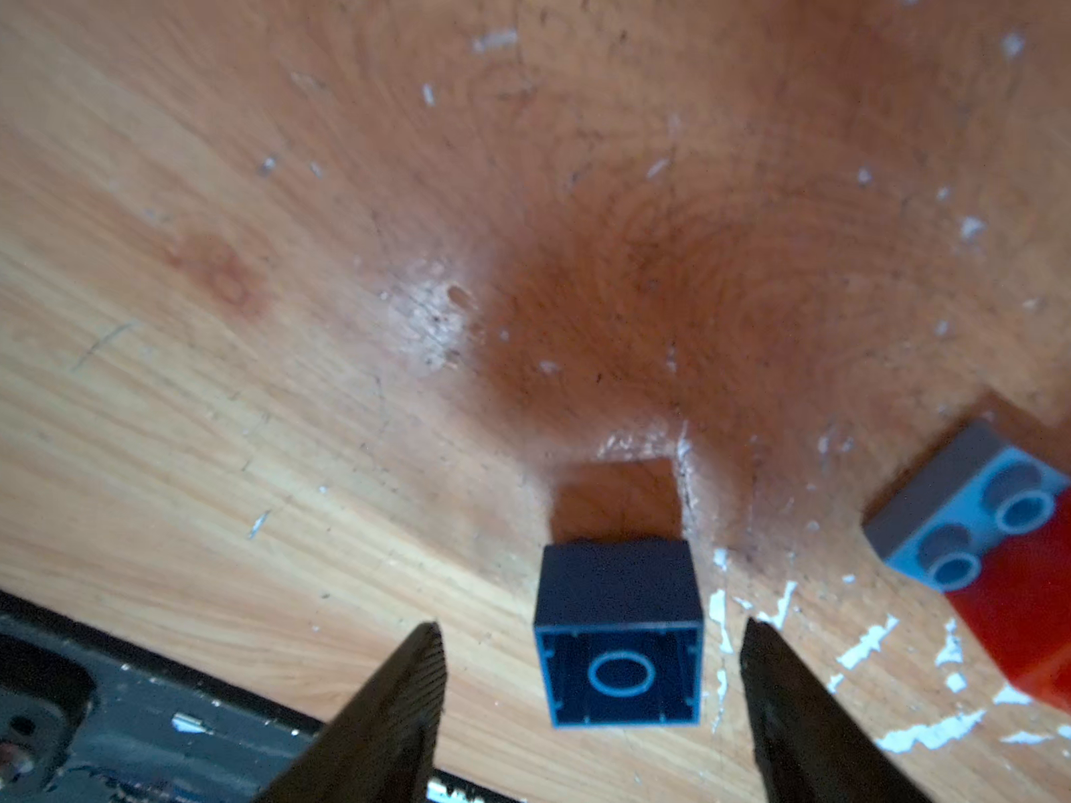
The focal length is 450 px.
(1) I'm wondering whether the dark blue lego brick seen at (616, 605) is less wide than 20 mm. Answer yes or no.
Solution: no
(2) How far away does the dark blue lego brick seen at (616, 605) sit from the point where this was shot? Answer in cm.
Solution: Somewhere near 8.6 cm.
